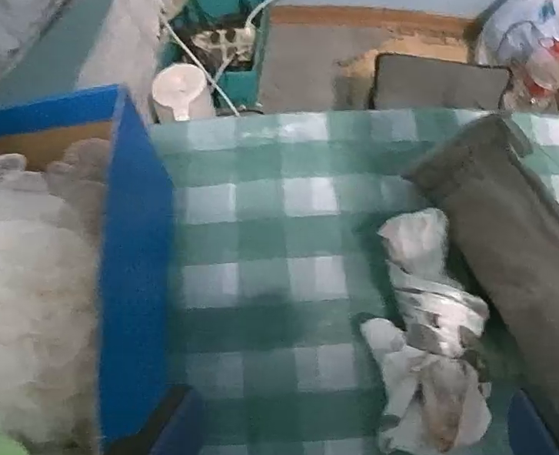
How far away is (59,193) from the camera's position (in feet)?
0.766

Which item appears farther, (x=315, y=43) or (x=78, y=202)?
(x=315, y=43)

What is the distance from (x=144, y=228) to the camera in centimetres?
26.2

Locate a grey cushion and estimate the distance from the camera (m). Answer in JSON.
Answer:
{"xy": [433, 82], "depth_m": 0.911}

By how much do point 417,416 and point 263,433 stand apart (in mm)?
93

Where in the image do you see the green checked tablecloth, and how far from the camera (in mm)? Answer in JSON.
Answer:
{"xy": [296, 222], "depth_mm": 321}

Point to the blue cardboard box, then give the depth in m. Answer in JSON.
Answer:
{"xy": [134, 267], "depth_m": 0.238}

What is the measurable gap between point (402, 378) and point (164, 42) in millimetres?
1169

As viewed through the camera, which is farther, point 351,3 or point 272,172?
point 351,3

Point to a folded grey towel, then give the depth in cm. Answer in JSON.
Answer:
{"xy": [534, 267], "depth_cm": 25.2}

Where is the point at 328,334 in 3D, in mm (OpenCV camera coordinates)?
(30, 66, 287)

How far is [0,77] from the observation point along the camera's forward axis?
0.429m

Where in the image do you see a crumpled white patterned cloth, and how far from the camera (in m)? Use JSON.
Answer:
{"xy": [430, 338], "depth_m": 0.246}

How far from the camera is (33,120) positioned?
25.2 cm

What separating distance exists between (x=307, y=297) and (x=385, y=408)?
0.085m

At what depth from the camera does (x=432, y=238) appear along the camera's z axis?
0.258 metres

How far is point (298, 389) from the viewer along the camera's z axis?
0.274m

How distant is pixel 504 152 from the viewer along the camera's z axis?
271 mm

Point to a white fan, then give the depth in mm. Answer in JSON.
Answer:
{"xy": [181, 90], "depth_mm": 969}

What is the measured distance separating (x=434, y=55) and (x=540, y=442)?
1.405m

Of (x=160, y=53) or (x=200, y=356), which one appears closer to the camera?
(x=200, y=356)

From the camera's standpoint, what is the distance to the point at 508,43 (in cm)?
109.8

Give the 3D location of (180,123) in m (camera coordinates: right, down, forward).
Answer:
(-0.079, -0.081, 0.359)
